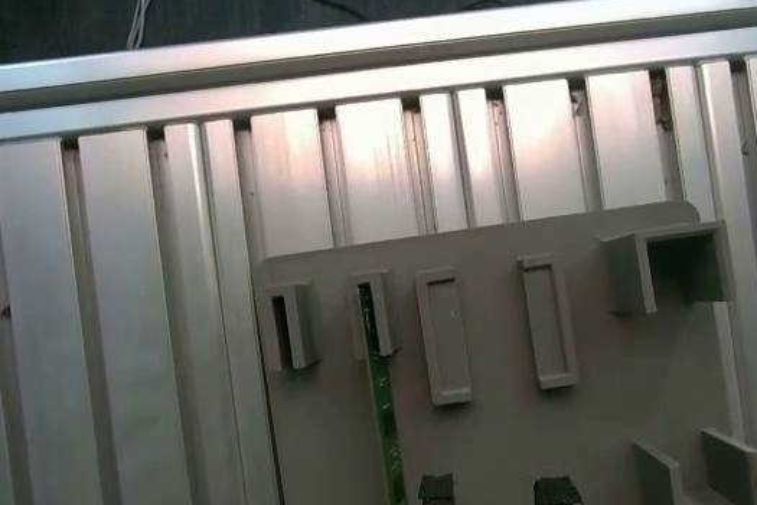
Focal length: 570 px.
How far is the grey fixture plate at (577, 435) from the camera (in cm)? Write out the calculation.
True size ≈ 20.6 cm
Edges: (278, 456), (724, 392)
Size in the image = √((724 - 278)² + (456 - 392)²) = 451 px
Distance from the camera = focal length × true size / size in the image = 570 × 20.6 / 451 = 26.0 cm
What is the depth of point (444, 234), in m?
0.259
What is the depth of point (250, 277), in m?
0.265
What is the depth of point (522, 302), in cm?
25.9
